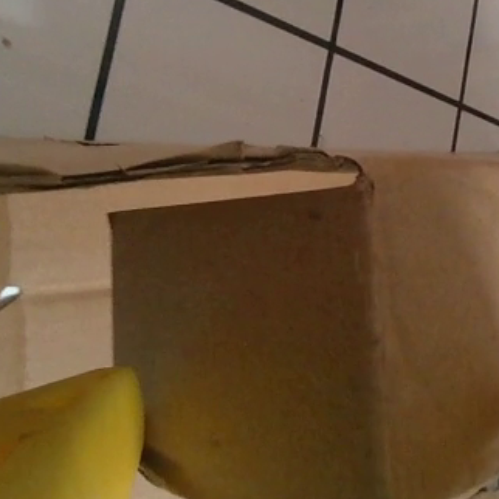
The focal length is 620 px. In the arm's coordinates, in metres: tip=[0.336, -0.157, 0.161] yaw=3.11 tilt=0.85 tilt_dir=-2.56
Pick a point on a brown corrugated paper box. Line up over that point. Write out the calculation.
Brown corrugated paper box: pixel (344, 330)
Where the gripper would land: (342, 398)
Offset right in the image ≈ -0.008 m
Offset up in the image ≈ 0.014 m
Image right, in the arm's axes = (cos(yaw), sin(yaw)) = (cos(3.11), sin(3.11)) = (-1.000, 0.032)
Image up, in the arm's axes = (-sin(yaw), cos(yaw)) = (-0.032, -1.000)
Move = offset right × image right + offset up × image up = -0.008 × (-1.000, 0.032) + 0.014 × (-0.032, -1.000) = (0.008, -0.014) m
New position = tip + move = (0.336, -0.157) + (0.008, -0.014) = (0.344, -0.171) m
Length of the move = √(0.008² + (-0.014)²) = 0.016 m
Lined up before moving (within 0.02 m)? 0.016 < 0.02, so yes
